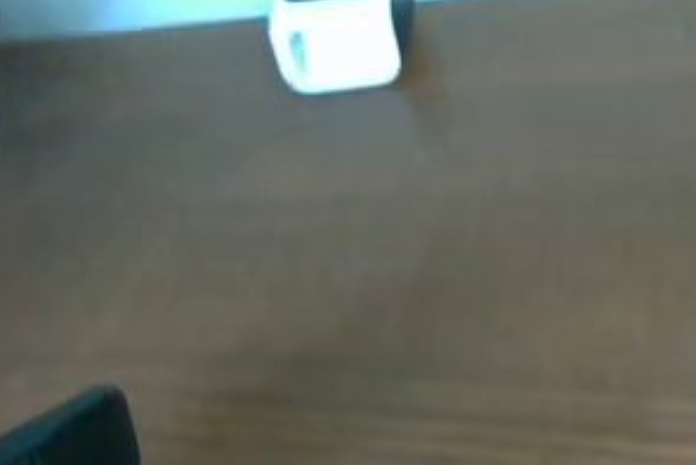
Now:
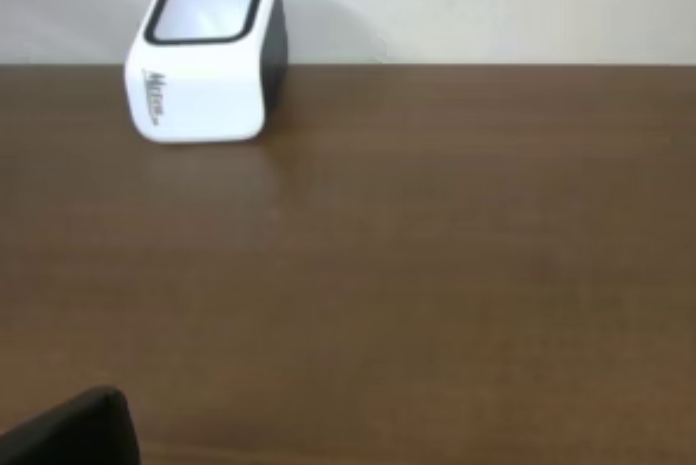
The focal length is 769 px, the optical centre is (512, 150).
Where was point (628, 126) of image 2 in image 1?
out of view
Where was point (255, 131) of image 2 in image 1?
[393, 76]
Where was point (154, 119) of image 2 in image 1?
[301, 73]
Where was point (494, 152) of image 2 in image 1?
[624, 76]
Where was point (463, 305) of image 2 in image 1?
[608, 237]
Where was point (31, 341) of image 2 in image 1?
[232, 288]
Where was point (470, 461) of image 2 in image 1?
[627, 387]
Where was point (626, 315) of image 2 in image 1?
out of view
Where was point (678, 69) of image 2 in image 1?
out of view
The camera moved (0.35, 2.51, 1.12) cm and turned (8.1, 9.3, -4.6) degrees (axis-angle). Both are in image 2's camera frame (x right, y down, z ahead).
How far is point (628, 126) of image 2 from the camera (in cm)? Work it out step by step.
In image 1: out of view, so can't triangulate
Depth by eye: about 53.4 cm
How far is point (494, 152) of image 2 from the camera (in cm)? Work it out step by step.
In image 1: (624, 76)
Lens distortion: small
With the camera's turn undone = (624, 76) rotated by (-8.1, -9.3, 4.6) degrees = (499, 189)
Shift in y = 189 - 152 = 37 px
Pixels from centre = 189 - 150 = 39 px
Depth = (focal length * move down - pixels from centre * move ahead) / shift = (769 * 2.51 - 39 * 1.12) / 37 = (1930.19 - 43.68) / 37 = 1886.51 / 37 = 51.0 cm
